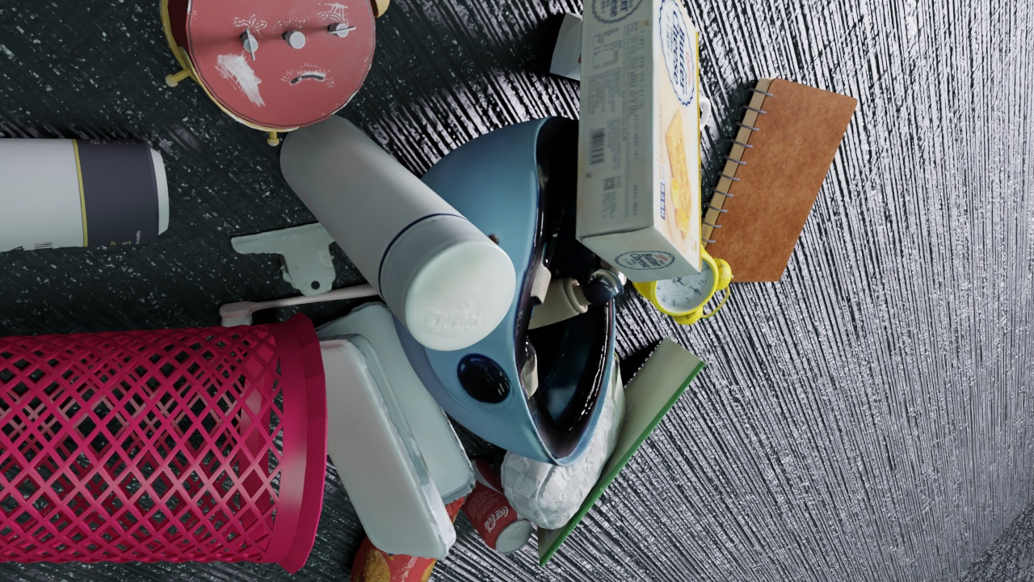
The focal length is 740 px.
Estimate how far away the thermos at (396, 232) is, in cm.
46.3
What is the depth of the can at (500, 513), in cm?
76.6
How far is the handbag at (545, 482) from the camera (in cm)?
72.7
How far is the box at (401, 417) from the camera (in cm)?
63.7
